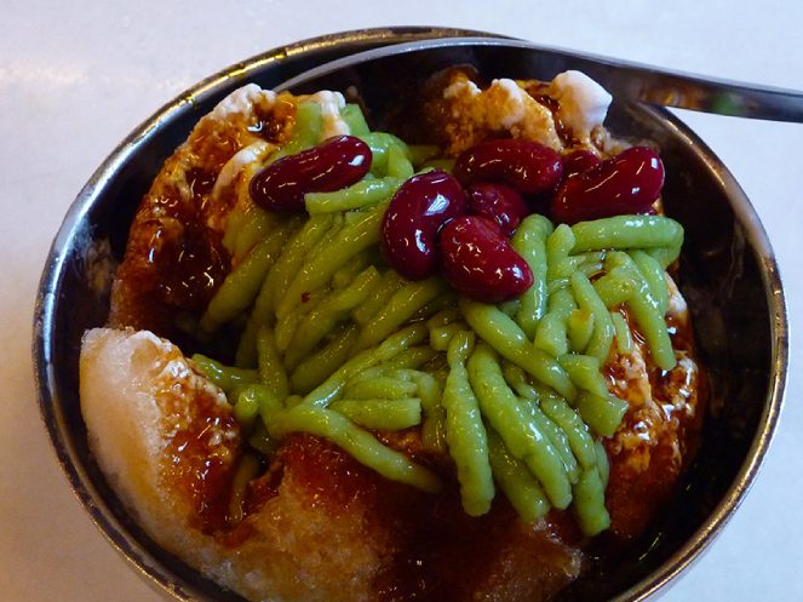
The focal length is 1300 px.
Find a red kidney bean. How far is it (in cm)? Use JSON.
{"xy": [310, 173], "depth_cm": 19.4}
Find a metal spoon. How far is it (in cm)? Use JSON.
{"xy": [606, 72], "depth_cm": 22.4}
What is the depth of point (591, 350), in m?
0.18
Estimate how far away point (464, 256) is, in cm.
18.2
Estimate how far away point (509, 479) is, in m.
0.18
